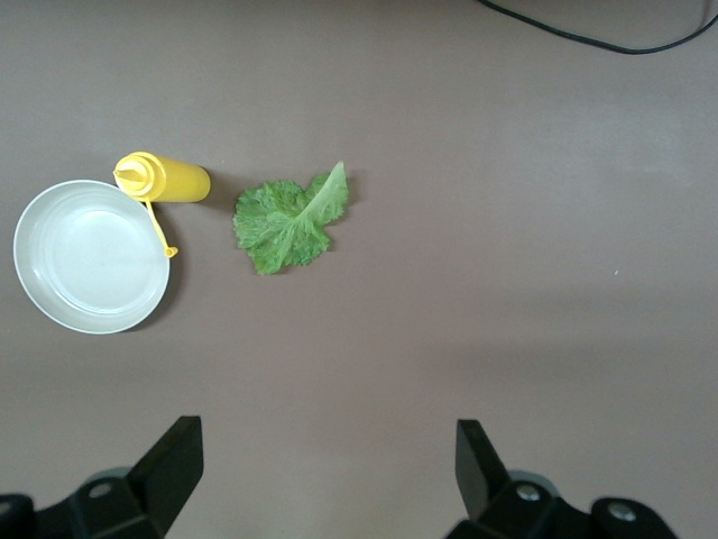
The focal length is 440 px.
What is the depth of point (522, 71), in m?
0.529
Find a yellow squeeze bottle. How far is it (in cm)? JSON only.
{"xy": [148, 176], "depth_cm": 40.9}
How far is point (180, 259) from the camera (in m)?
0.574
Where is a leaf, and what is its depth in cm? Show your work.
Location: (283, 218)
Edge pixels: (237, 236), (344, 207)
Apparent size = sqrt((344 - 237)^2 + (236 - 207)^2) = 111 px
Real size: about 14.4 cm
Depth = focal length * real size / apparent size = 440 * 14.4 / 111 = 57.1 cm
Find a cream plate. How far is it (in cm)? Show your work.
Location: (91, 261)
Edge pixels: (55, 185), (121, 329)
Apparent size = sqrt((121 - 55)^2 + (329 - 185)^2) = 158 px
Real size: about 19.7 cm
Depth = focal length * real size / apparent size = 440 * 19.7 / 158 = 54.9 cm
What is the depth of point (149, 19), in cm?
52.6
